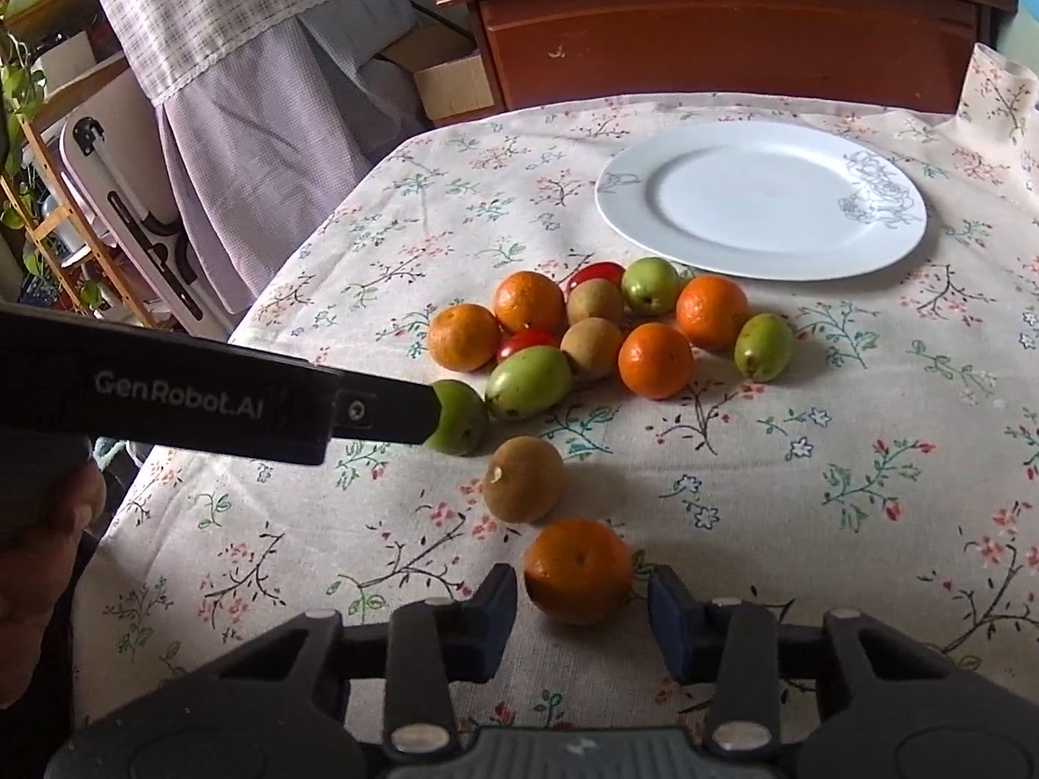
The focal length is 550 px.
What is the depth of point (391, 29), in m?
0.518
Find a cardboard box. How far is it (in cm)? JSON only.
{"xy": [438, 56], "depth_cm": 58.9}
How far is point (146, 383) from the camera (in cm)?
7.5
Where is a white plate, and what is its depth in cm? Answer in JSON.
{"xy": [744, 198], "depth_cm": 29.8}
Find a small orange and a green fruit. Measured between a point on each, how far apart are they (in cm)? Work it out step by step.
Small orange: at (577, 566), depth ≈ 15.5 cm
Green fruit: at (532, 381), depth ≈ 20.9 cm
Difference across the image ≈ 6.2 cm
Depth difference = 20.9 - 15.5 = 5.4 cm
Total distance = √(difference across the image² + depth difference²) = √(6.2² + 5.4²) = 8.2 cm
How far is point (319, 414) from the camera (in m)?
0.106
